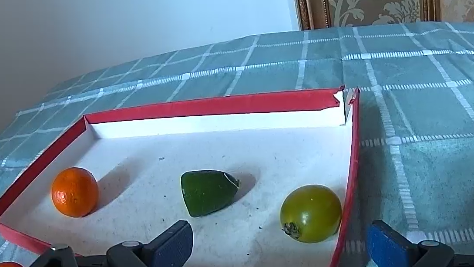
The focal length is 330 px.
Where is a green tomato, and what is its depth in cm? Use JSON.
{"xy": [311, 212], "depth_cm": 17.2}
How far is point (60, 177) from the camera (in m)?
0.23
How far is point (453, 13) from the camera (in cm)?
85.8
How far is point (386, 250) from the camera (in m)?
0.11
